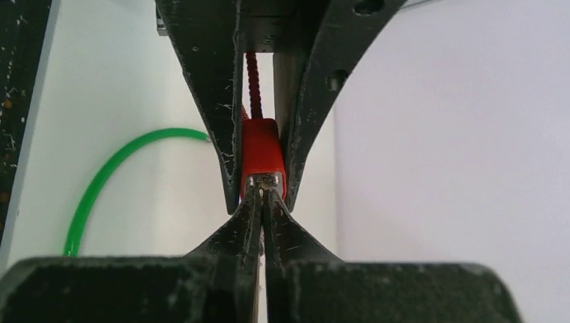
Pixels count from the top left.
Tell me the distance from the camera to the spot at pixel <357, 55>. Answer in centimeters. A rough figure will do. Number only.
11
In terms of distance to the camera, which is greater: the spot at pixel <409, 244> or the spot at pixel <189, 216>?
spot at pixel <409, 244>
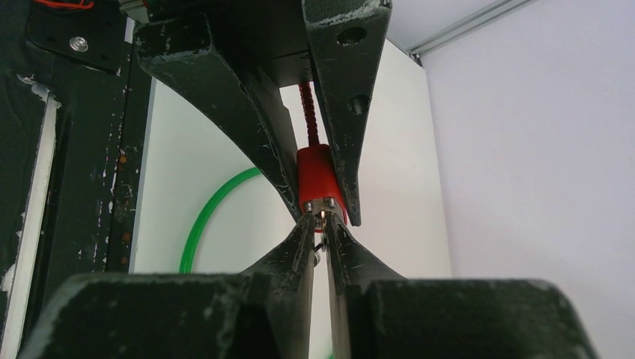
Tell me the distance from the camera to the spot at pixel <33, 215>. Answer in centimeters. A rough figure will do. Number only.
26
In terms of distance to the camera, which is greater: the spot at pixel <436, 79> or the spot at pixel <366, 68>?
spot at pixel <436, 79>
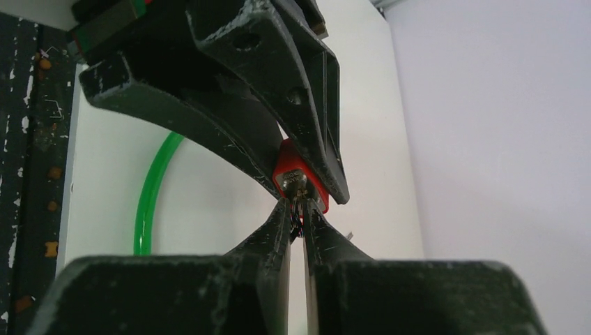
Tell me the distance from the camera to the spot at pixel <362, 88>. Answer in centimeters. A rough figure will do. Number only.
60
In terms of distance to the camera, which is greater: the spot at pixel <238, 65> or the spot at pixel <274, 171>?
spot at pixel <274, 171>
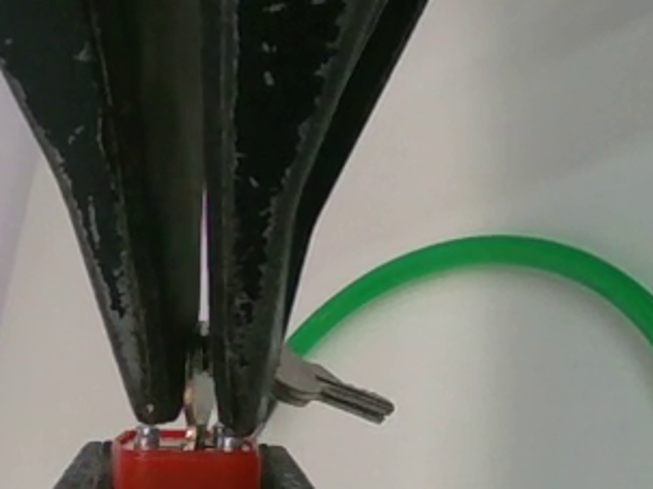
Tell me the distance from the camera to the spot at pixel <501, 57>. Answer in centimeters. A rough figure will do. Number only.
48
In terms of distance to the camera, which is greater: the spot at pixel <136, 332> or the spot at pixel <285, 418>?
spot at pixel <285, 418>
